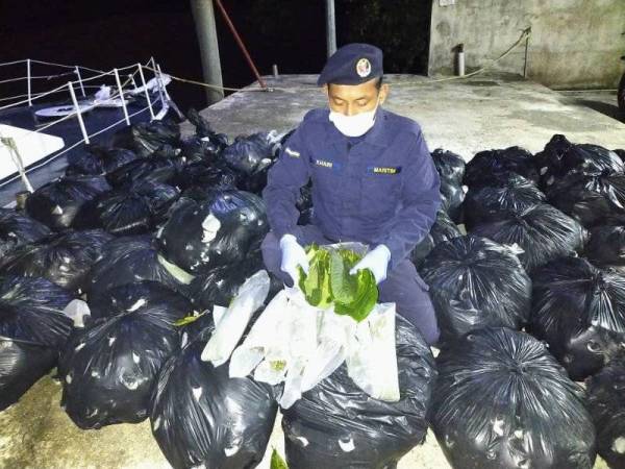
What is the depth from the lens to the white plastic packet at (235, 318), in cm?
154.9
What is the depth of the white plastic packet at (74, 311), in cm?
201.8
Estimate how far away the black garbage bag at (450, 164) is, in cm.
333.0
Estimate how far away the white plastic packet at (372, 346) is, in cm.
144.2
